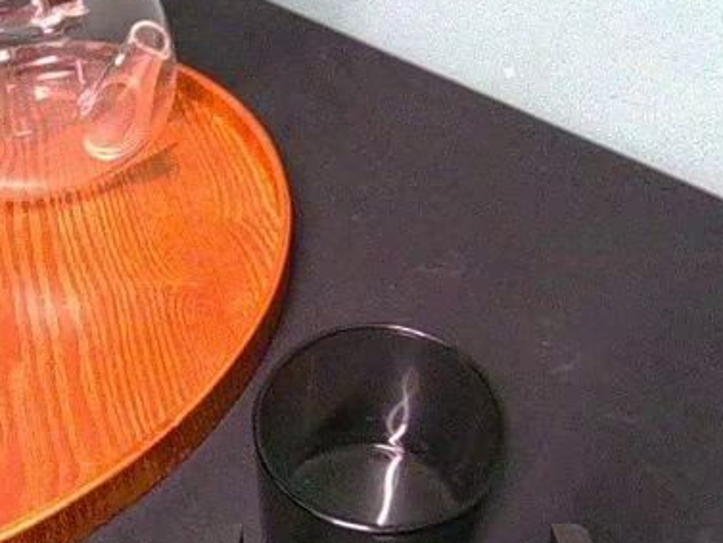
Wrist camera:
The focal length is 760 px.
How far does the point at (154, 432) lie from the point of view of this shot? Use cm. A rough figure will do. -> 23 cm
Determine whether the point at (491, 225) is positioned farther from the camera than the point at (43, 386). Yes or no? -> yes
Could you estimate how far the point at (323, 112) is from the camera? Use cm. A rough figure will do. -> 41 cm
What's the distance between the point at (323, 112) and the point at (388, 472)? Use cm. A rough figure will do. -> 23 cm
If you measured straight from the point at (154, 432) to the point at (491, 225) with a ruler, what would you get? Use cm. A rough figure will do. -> 18 cm
